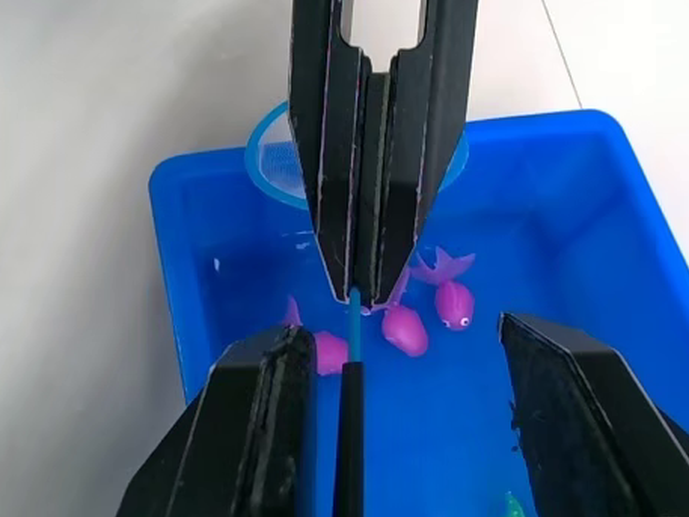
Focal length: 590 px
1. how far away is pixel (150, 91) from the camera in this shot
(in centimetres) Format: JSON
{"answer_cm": 31.8}
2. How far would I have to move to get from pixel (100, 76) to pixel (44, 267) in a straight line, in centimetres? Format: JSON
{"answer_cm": 11.2}
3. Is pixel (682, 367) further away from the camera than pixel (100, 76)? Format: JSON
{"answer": false}
